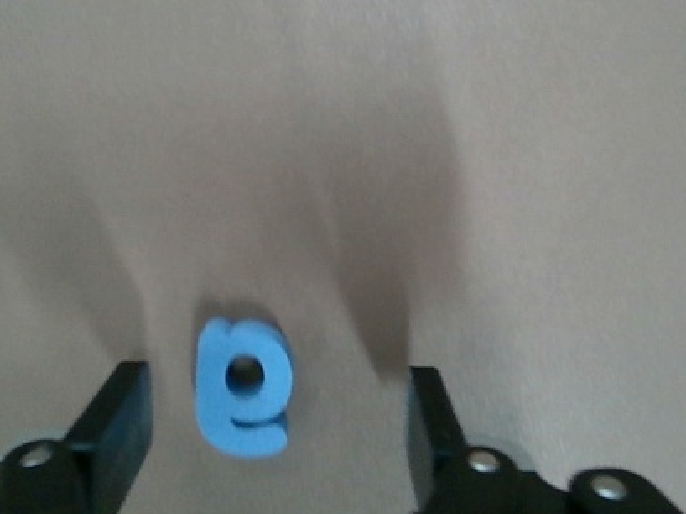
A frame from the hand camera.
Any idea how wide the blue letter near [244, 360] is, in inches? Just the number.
0.9
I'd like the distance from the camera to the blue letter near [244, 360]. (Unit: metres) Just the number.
0.166
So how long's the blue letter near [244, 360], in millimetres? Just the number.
34
